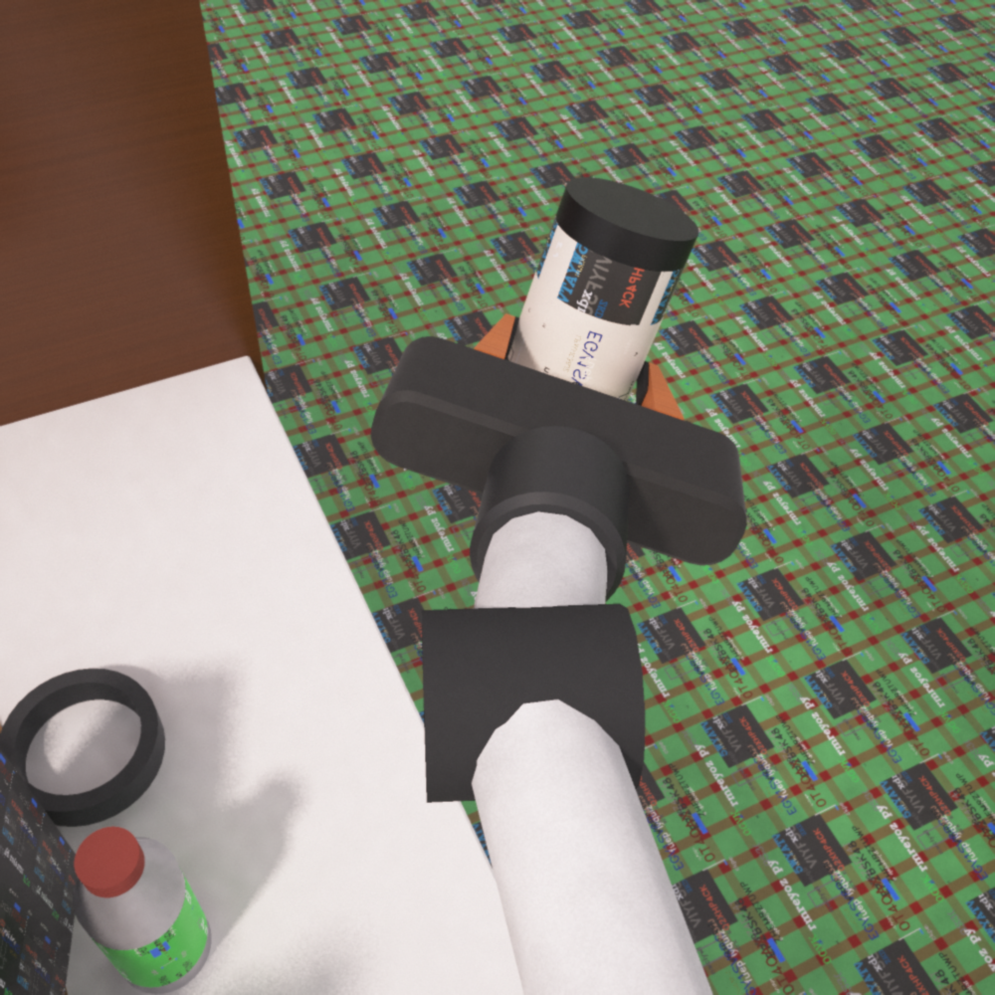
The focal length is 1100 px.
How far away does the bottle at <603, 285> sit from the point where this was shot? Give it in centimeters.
48.5
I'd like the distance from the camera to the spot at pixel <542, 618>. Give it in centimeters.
31.5
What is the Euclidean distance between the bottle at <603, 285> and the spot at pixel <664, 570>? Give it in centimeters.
145.2
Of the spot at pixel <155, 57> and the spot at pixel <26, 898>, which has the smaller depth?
spot at pixel <26, 898>
